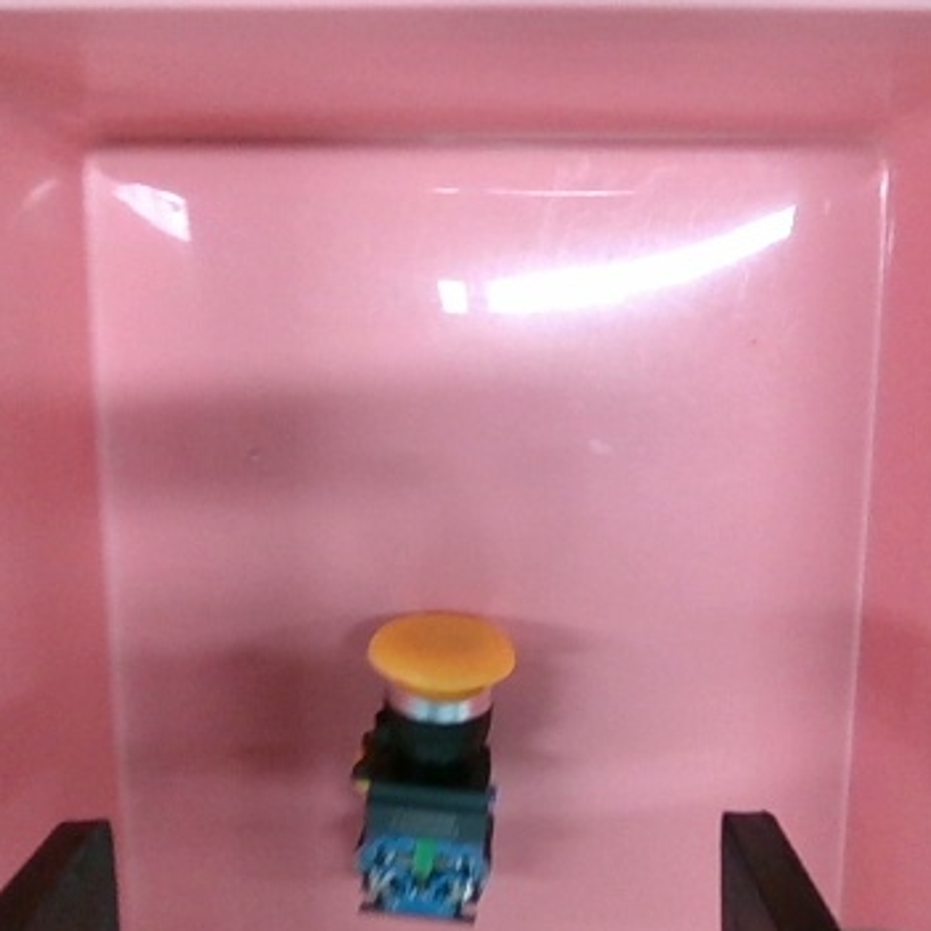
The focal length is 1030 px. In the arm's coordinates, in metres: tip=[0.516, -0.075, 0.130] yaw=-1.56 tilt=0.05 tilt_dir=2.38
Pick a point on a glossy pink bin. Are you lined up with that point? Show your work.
Glossy pink bin: pixel (672, 330)
Where the gripper would land: (459, 597)
Gap right in the image ≈ 0.060 m
Gap up in the image ≈ 0.075 m
Image right, in the arm's axes = (cos(yaw), sin(yaw)) = (cos(-1.56), sin(-1.56)) = (0.011, -1.000)
Image up, in the arm's axes = (-sin(yaw), cos(yaw)) = (1.000, 0.011)
Move = gap right * image right + gap up * image up = 0.060 * (0.011, -1.000) + 0.075 * (1.000, 0.011) = (0.076, -0.059) m
Target = tip + move = (0.516, -0.075) + (0.076, -0.059) = (0.592, -0.134) m
Length of the move = sqrt(0.076^2 + (-0.059)^2) = 0.096 m
Lined up (within 0.02 m)? 0.096 >= 0.02, so no
